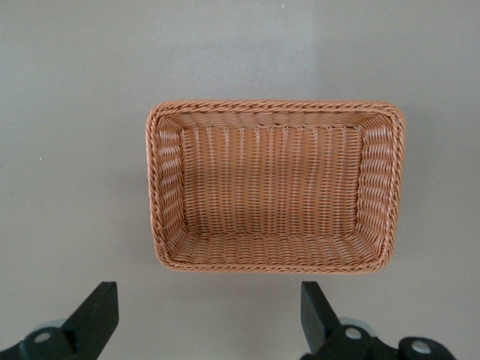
| TCP advance needed to reach the brown basket seen at 164,182 | 10.9 inches |
| wrist-cam end effector alignment to the brown basket seen at 164,182 | 3.2 inches left, 0.8 inches up |
